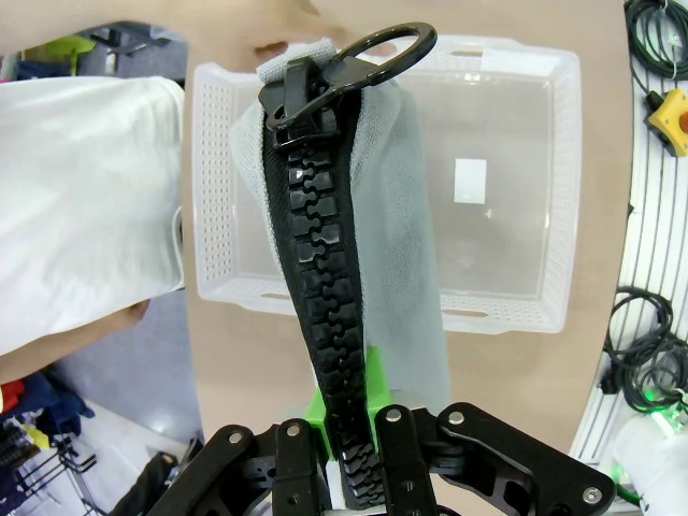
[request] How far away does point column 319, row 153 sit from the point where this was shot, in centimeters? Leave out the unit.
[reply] 10.5
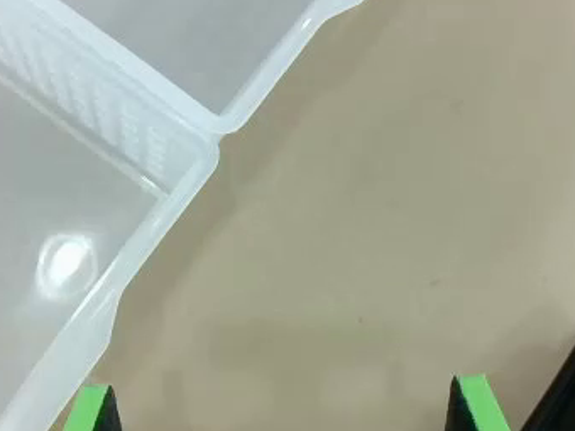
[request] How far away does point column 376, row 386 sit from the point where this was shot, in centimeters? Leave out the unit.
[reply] 26.3
